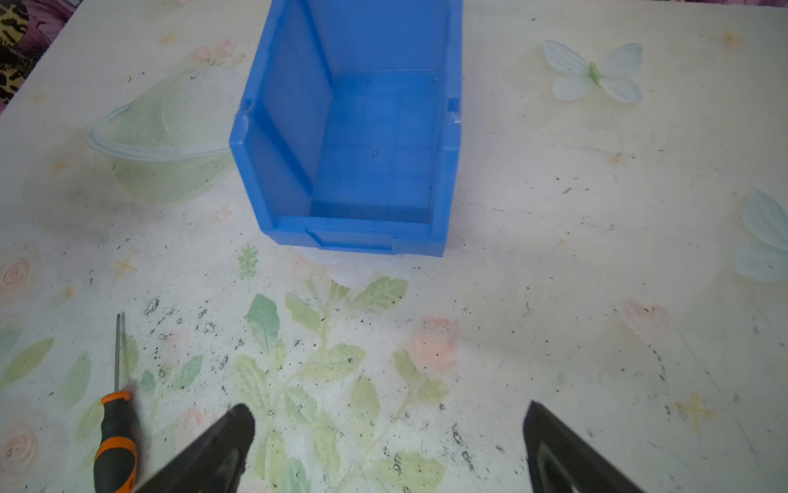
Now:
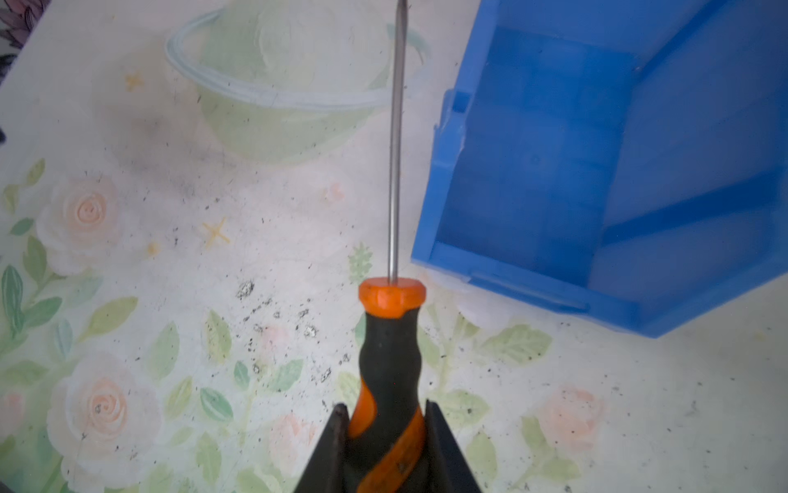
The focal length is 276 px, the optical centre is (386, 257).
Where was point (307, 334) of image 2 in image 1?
[206, 331]
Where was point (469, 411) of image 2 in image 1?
[349, 360]
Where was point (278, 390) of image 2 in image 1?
[182, 387]
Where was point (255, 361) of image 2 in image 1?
[160, 367]
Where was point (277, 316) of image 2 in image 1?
[179, 322]
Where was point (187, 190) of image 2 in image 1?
[101, 237]
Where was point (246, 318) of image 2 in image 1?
[152, 331]
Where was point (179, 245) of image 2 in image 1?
[93, 283]
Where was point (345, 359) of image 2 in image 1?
[240, 343]
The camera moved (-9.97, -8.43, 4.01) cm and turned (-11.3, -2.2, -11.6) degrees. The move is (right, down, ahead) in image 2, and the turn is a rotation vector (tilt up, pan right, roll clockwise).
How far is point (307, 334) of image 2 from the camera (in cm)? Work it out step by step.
Same point in image 1: (206, 331)
Lens distortion: small
Corrected for the turn = (206, 331) rotated by (11.3, 2.2, 11.6) degrees = (219, 240)
Shift in y = 240 − 334 = -94 px
Pixels from centre = 240 − 257 = -17 px
Depth = (focal length × move down − pixels from centre × move ahead) / shift = (276 × (-8.43) − (-17) × 4.01) / (-94) = (-2326.68 − (-68.17)) / (-94) = -2258.51 / (-94) = 24.0 cm
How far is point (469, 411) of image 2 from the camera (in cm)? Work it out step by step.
Same point in image 1: (349, 360)
Lens distortion: small, but non-square pixels can throw off triangulation
Estimated depth ≈ 21.7 cm
